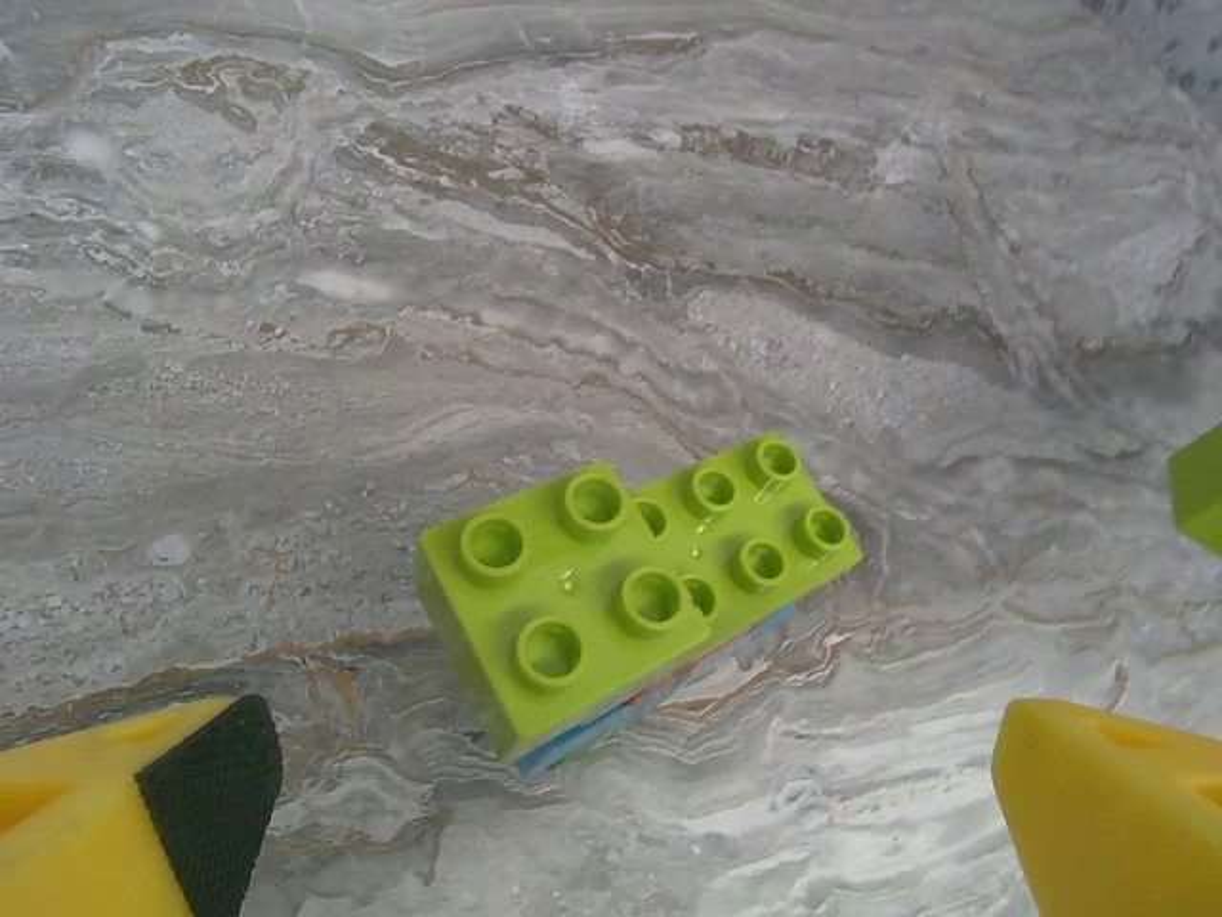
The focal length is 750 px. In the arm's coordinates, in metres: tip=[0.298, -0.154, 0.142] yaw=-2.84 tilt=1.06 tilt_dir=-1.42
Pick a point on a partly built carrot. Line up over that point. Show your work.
Partly built carrot: pixel (640, 583)
Spot straight below the gripper: (506, 855)
Offset right in the picture ≈ 0.002 m
Offset up in the picture ≈ 0.022 m
Picture right, in the arm's axes = (cos(yaw), sin(yaw)) = (cos(-2.84), sin(-2.84)) = (-0.955, -0.297)
Picture up, in the arm's axes = (-sin(yaw), cos(yaw)) = (0.297, -0.955)
Move = offset right × picture right + offset up × picture up = 0.002 × (-0.955, -0.297) + 0.022 × (0.297, -0.955) = (0.005, -0.022) m
New position = tip + move = (0.298, -0.154) + (0.005, -0.022) = (0.303, -0.176) m
Distance to move = √(0.005² + (-0.022)²) = 0.023 m
Lined up to begin with (within 0.02 m)? 0.023 ≥ 0.02, so no
